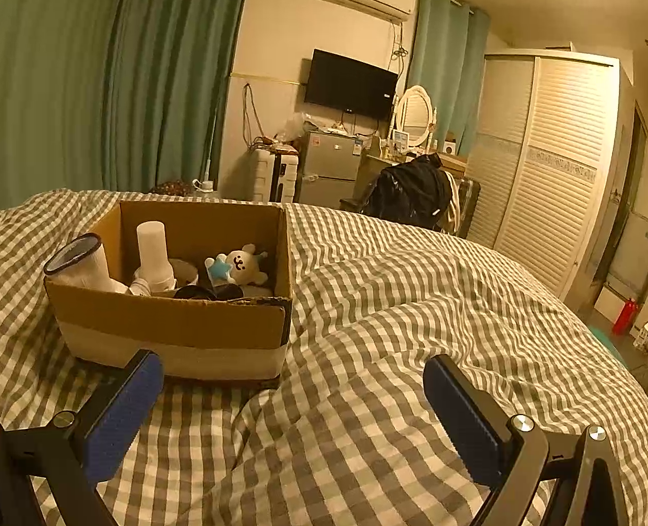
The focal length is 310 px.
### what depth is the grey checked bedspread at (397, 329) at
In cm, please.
30.2 centimeters.

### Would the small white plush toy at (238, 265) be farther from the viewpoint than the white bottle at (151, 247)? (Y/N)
Y.

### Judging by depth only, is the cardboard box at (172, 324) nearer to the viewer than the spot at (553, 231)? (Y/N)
Y.

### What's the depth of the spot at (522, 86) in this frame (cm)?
199.3 centimeters.

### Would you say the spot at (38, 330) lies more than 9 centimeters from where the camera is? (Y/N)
Y.

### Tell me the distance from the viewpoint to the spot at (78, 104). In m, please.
1.196 meters.

